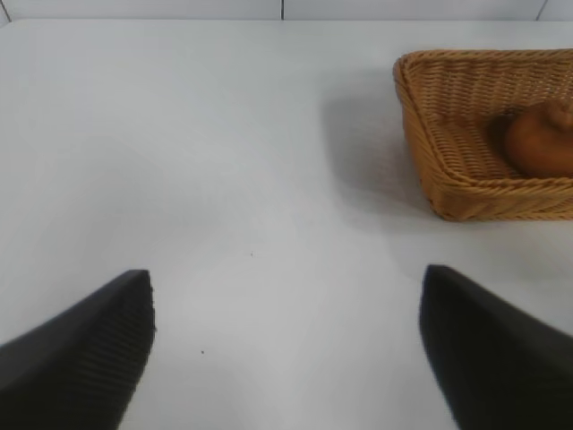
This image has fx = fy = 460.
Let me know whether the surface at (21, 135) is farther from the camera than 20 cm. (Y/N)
Y
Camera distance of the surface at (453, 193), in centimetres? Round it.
40
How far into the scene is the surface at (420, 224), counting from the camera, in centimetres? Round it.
45
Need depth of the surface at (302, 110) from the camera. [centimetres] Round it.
56
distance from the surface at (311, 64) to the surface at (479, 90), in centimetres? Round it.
22
